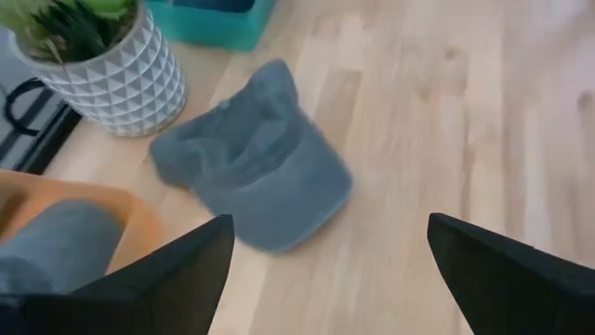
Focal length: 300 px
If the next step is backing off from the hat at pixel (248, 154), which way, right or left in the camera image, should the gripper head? right
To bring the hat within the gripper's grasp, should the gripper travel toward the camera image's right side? no
